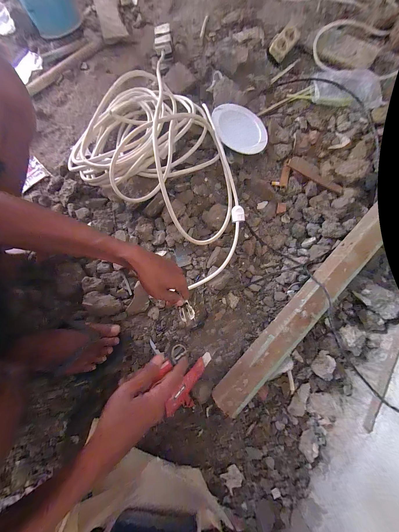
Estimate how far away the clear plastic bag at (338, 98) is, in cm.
62.2
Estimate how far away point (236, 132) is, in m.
0.556
